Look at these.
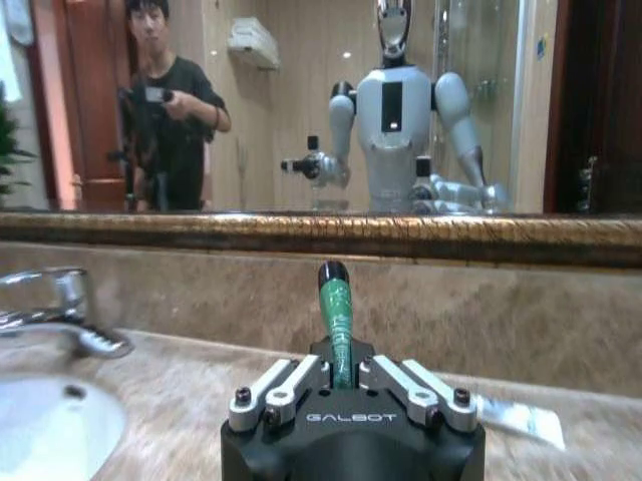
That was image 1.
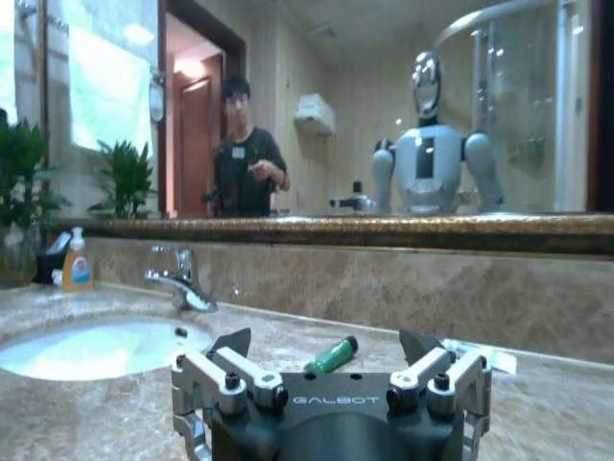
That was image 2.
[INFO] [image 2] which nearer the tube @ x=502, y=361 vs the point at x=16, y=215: The tube @ x=502, y=361
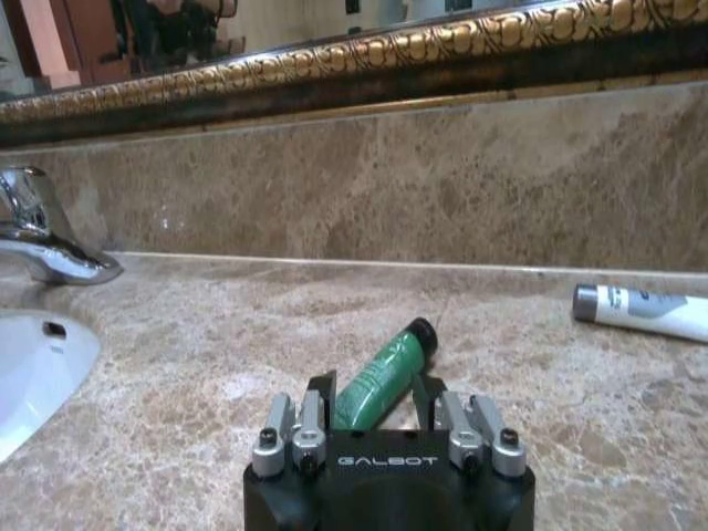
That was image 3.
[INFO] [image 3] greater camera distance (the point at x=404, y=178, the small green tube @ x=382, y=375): The point at x=404, y=178
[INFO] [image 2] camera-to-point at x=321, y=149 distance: 318.1cm
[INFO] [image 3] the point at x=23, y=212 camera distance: 43.7cm
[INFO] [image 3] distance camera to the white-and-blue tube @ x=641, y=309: 25.9cm
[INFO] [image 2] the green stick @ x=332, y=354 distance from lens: 48.3cm
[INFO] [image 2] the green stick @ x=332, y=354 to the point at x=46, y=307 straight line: 81.8cm
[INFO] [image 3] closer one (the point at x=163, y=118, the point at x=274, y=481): The point at x=274, y=481
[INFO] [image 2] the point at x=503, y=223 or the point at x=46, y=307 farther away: The point at x=46, y=307
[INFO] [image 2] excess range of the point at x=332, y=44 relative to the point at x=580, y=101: 142.7cm
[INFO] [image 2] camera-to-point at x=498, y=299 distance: 55.1cm
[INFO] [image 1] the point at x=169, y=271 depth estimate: 59.4cm
